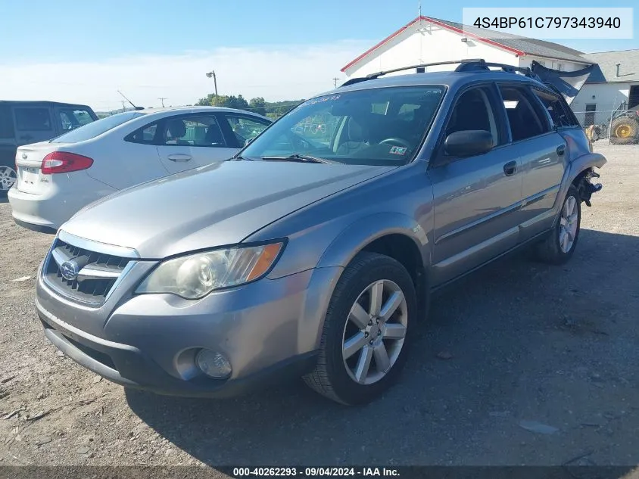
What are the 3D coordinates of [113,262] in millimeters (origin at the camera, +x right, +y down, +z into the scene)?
(-977, 108, 2464)

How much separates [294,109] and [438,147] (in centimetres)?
158

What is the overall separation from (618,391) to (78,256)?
3.02m

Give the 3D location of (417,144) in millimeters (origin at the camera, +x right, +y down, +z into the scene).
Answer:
(625, -608, 3302)

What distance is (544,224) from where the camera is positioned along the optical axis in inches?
180

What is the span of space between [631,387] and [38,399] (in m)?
3.43

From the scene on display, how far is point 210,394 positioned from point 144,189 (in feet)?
5.03

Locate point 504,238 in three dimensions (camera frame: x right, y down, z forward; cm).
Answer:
(142, -1, 397)

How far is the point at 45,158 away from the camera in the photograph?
17.3 ft

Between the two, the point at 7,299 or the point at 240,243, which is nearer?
the point at 240,243

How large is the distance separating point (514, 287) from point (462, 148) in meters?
1.86

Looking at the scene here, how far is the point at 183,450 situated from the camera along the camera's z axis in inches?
101

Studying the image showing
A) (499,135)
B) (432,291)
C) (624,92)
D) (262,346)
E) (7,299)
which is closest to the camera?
(262,346)

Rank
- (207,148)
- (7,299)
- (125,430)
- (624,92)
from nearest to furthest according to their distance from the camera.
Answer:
(125,430)
(7,299)
(207,148)
(624,92)

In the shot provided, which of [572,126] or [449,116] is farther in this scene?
[572,126]

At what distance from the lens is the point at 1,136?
34.8 ft

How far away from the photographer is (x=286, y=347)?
7.70ft

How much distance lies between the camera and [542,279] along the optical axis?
15.5 feet

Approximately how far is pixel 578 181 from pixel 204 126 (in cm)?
420

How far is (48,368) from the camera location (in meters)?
3.42

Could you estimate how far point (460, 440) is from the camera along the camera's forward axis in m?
2.54

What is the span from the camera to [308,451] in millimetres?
2523

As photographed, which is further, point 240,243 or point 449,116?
point 449,116
